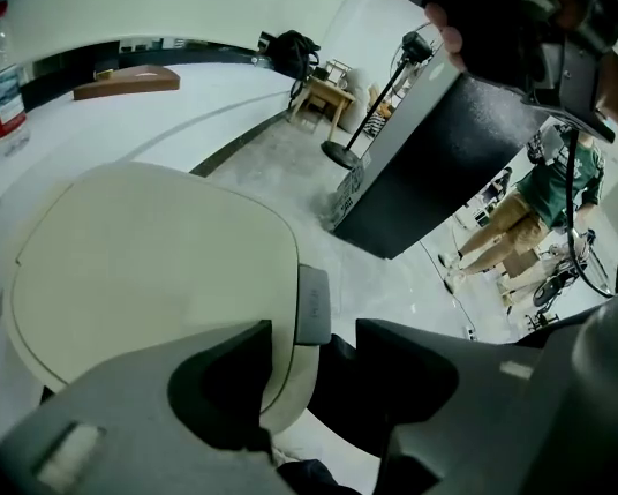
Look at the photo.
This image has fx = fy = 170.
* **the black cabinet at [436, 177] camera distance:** 49.5 cm
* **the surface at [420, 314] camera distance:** 76.3 cm
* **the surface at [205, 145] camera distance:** 52.4 cm
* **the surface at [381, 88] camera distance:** 178.7 cm
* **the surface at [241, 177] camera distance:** 75.6 cm
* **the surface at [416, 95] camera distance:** 45.1 cm
